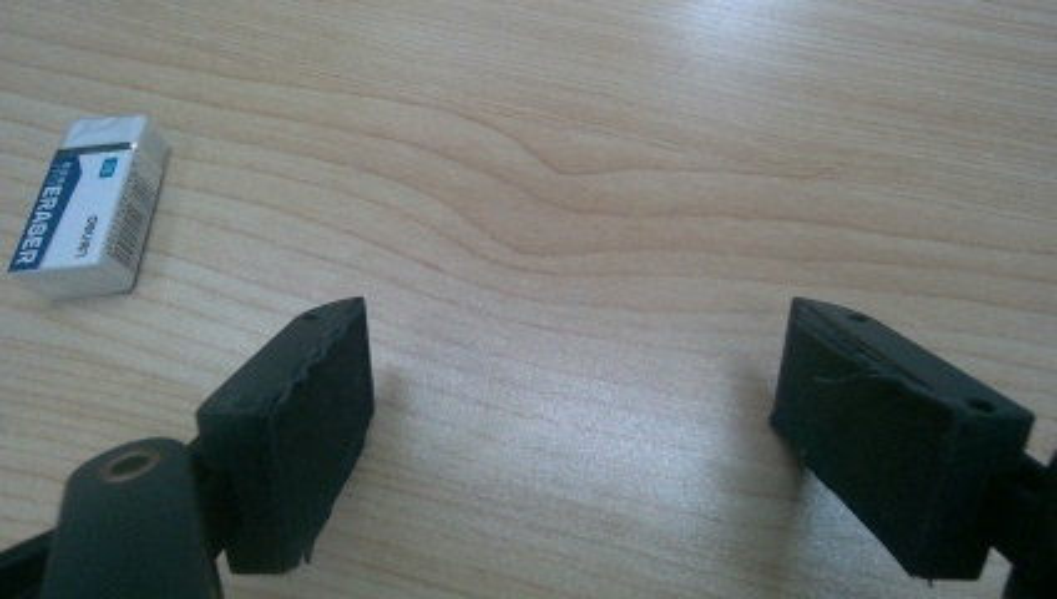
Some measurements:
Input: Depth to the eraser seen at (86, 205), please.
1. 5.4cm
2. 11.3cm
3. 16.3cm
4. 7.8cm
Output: 2. 11.3cm
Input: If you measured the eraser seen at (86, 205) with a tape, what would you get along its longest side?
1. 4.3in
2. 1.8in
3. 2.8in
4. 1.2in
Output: 2. 1.8in
